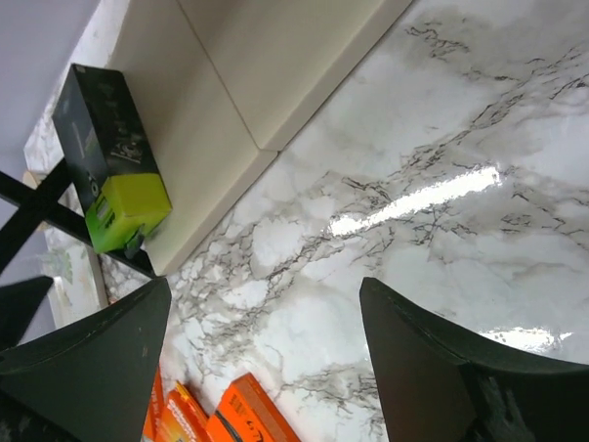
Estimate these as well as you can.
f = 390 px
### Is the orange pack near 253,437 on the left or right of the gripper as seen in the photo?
Left.

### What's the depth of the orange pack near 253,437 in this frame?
About 37.9 centimetres.

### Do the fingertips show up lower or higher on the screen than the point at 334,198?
Lower.

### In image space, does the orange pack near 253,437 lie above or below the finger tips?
Below.

